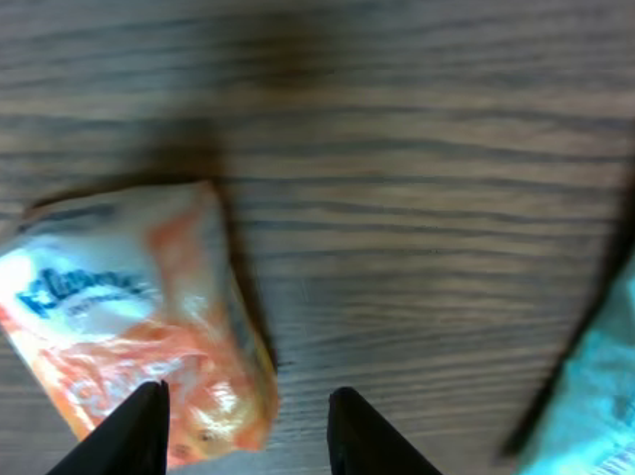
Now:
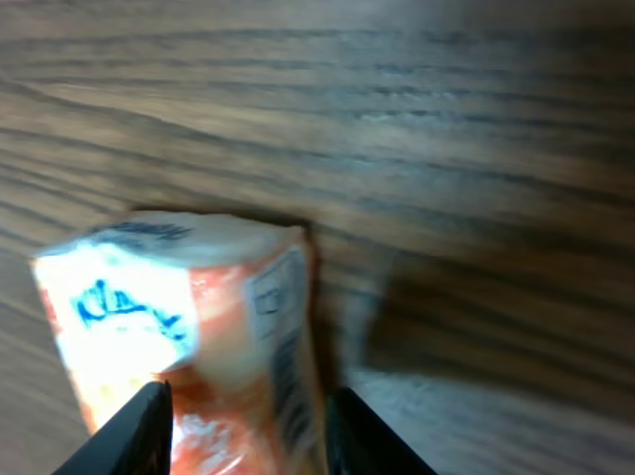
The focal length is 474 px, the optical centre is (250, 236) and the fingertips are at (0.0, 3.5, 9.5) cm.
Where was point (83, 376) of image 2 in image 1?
[46, 362]
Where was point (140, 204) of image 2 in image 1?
[41, 199]
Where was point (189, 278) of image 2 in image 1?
[142, 237]
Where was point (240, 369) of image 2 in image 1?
[200, 299]
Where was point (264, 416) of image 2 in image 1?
[226, 332]
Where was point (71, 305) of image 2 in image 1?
[20, 301]
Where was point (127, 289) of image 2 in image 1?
[76, 269]
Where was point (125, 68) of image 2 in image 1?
[1, 73]
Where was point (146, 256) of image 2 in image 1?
[91, 233]
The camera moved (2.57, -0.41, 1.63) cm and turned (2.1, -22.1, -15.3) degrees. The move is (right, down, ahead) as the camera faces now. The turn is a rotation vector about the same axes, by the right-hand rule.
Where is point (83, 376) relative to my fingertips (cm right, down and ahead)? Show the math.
Match in image 1: (46, 362)
Lens distortion: small
With the camera's turn undone = (46, 362) rotated by (-2.1, 22.1, 15.3) degrees = (212, 338)
Shift in x = 212 - 83 = 129 px
Pixels from centre = 212 - 250 = -38 px
Depth = (focal length · move right - pixels from centre · move ahead) / shift = (474 · 2.57 - (-38) · 1.63) / 129 = (1218.18 - (-61.94)) / 129 = 1280.12 / 129 = 9.9 cm
Right of the camera = (x - centre x) · depth / focal length = (83 - 250) · 9.9 / 474 = -3.5 cm
Down from the camera = (y - centre y) · depth / focal length = (376 - 236) · 9.9 / 474 = 2.9 cm
Offset = (right, down, depth) - fingertips = (-3.5, 2.9, 9.9) - (0.0, 3.5, 9.5) = (-3.5, -0.6, 0.4) cm
Would the fingertips close on that exact spot? maybe
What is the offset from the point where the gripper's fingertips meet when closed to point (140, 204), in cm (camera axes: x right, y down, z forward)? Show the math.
Match in image 1: (41, 199)
Lens distortion: small
With the camera's turn undone = (41, 199) rotated by (-2.1, 22.1, 15.3) degrees = (247, 193)
Shift in x = 247 - 140 = 107 px
Pixels from centre = 247 - 250 = -3 px
Depth = (focal length · move right - pixels from centre · move ahead) / shift = (474 · 2.57 - (-3) · 1.63) / 107 = (1218.18 - (-4.89)) / 107 = 1223.07 / 107 = 11.4 cm
Right of the camera = (x - centre x) · depth / focal length = (140 - 250) · 11.4 / 474 = -2.6 cm
Down from the camera = (y - centre y) · depth / focal length = (204 - 236) · 11.4 / 474 = -0.8 cm
Offset = (right, down, depth) - fingertips = (-2.6, -0.8, 11.4) - (0.0, 3.5, 9.5) = (-2.6, -4.3, 1.9) cm
Would the fingertips close on that exact spot? no
